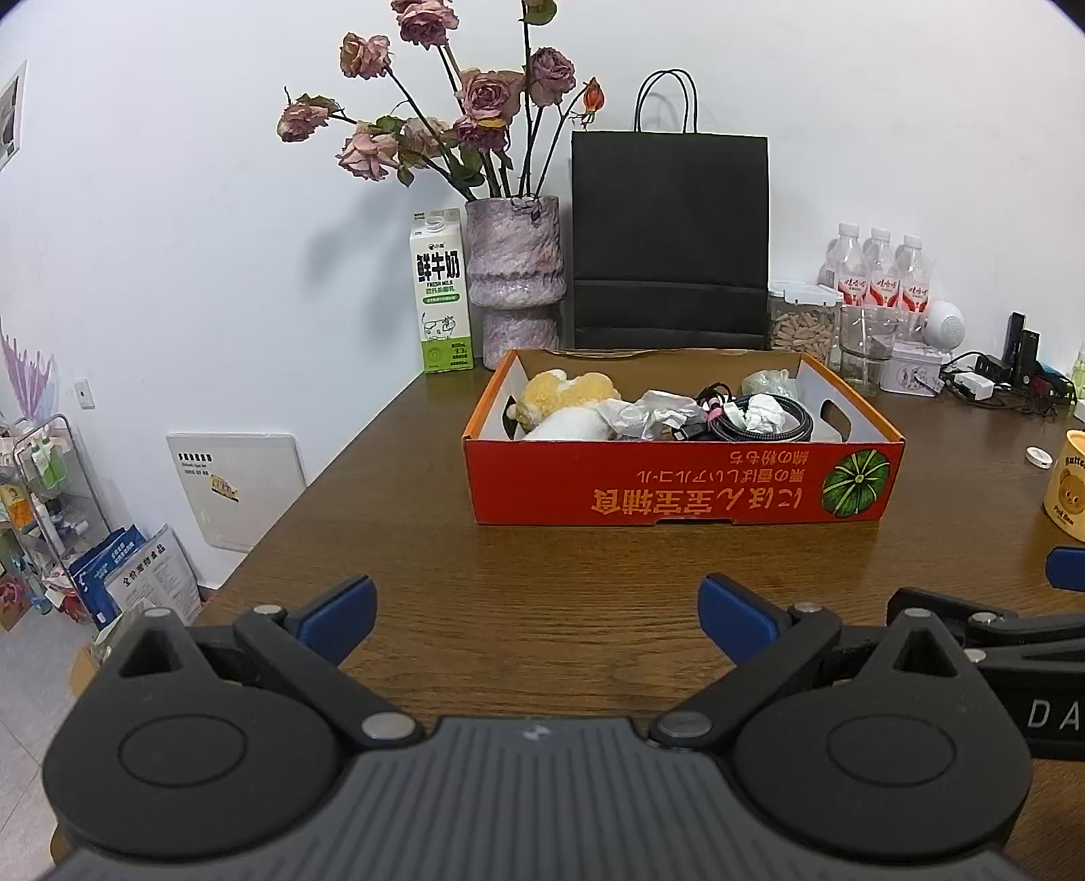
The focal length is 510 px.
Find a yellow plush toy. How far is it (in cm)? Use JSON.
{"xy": [551, 390], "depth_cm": 44.1}
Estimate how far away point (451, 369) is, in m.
0.724
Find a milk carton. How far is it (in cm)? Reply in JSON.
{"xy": [439, 261], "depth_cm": 65.4}
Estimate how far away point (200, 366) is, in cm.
90.7
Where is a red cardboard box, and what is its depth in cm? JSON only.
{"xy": [521, 481], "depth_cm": 35.1}
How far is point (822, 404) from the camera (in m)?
0.449
